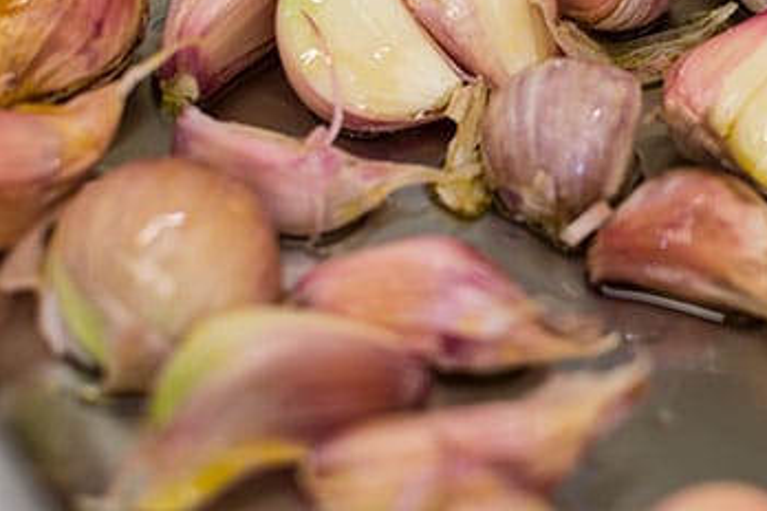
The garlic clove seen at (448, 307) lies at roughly 11.1 in from the camera.
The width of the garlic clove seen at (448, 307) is 0.6 in.
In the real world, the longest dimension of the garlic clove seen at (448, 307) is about 1.5 in.
